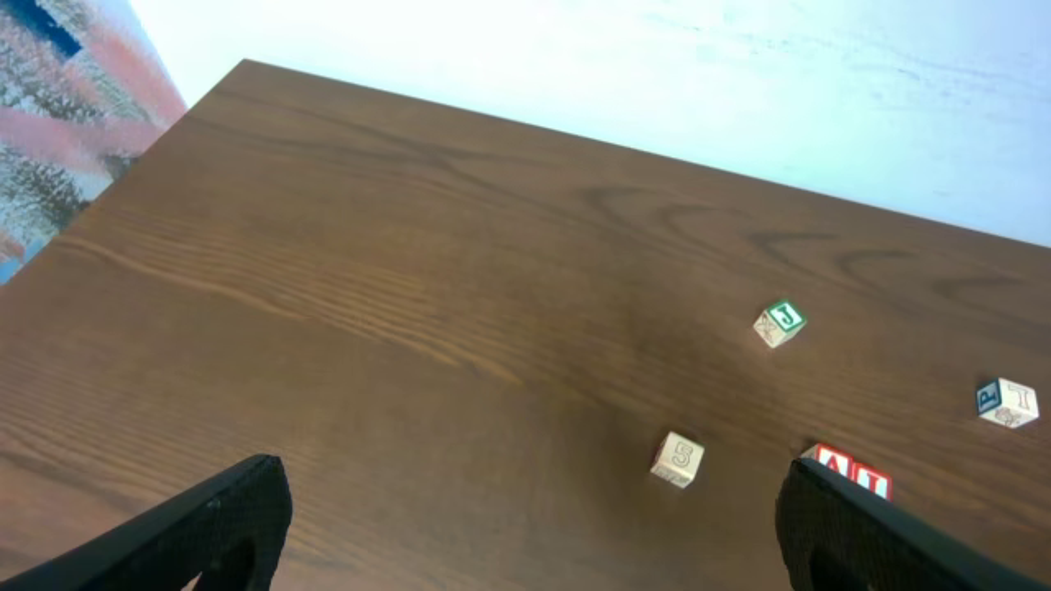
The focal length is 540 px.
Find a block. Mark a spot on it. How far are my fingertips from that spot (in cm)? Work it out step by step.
Where the fingertips would meet: at (524, 484), depth: about 9.5 cm
Block: at (1005, 401), depth: about 46.7 cm
Ahead = object depth - fingertip depth = 46.7 - 9.5 = 37.2 cm
Right of the fingertips: about 42.2 cm
Down from the fingertips: about 6.0 cm
Distance = sqrt(ahead^2 + right^2 + down^2) = sqrt(37.2^2 + 42.2^2 + 6.0^2) = 56.6 cm
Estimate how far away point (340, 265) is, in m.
0.551
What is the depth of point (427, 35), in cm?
66.1
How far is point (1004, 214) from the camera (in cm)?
62.9
